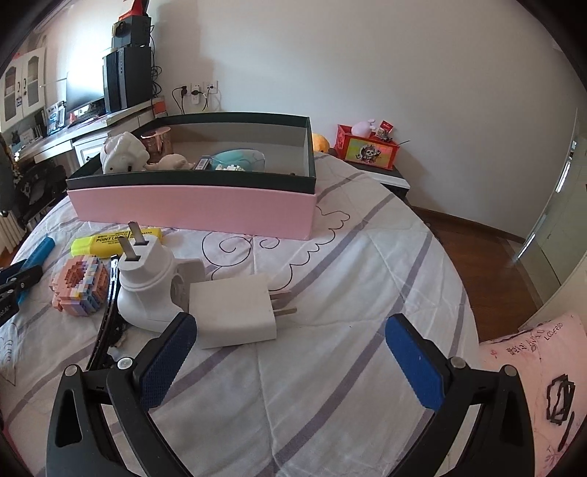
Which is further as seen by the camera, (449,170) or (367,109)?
(449,170)

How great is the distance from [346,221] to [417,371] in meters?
0.171

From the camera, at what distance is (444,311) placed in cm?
15.0

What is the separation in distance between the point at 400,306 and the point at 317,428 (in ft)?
0.348

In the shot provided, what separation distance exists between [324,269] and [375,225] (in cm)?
8.8

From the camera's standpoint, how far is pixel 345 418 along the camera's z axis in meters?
0.097

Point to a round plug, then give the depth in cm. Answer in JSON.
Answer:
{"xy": [147, 290], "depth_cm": 10.2}

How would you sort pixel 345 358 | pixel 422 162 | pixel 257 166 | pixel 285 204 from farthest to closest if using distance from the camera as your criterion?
pixel 422 162 > pixel 257 166 > pixel 285 204 > pixel 345 358

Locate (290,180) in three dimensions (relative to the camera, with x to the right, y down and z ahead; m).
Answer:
(0.001, -0.052, 0.161)

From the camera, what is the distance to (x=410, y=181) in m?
1.420

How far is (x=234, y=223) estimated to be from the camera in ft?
0.619

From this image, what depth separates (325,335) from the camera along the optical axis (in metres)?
0.135

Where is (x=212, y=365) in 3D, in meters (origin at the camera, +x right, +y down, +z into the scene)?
(-0.045, 0.067, 0.115)

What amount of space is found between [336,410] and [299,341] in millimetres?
48

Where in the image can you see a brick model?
(79, 290)

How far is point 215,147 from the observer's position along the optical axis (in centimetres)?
33.4

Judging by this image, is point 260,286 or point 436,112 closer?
point 260,286

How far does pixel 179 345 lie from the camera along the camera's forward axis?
8.5 centimetres

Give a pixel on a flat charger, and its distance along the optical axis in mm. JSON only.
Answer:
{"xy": [235, 312], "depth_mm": 121}

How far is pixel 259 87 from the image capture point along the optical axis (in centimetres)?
103.7
